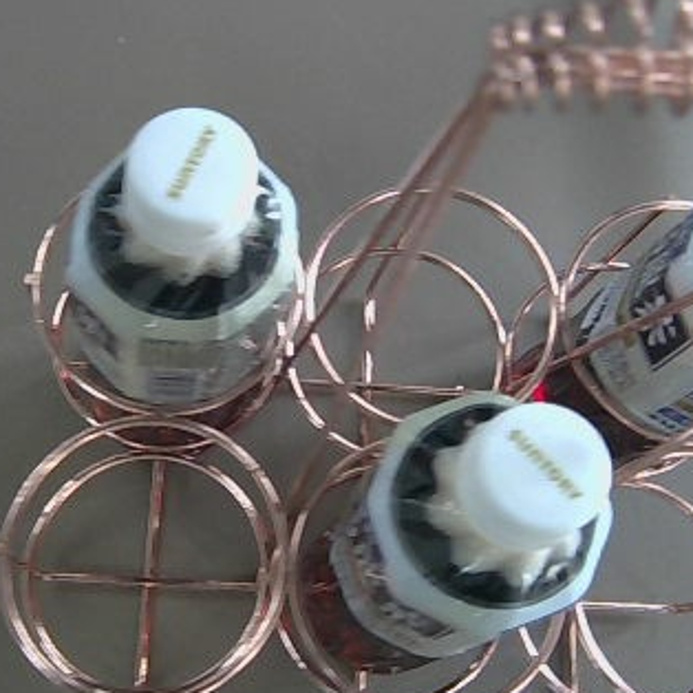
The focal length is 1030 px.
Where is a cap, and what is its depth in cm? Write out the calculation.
Position in the image: (190, 168)
Opposite edges: (182, 258), (198, 109)
Size in pixels = √((198 − 182)² + (258 − 109)²) = 150 px
True size ≈ 4.0 cm
Depth = focal length × true size / size in pixels = 1030 × 4.0 / 150 = 27.5 cm
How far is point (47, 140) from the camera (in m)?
0.48
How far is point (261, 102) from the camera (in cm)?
49.2
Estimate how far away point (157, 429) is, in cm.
43.7
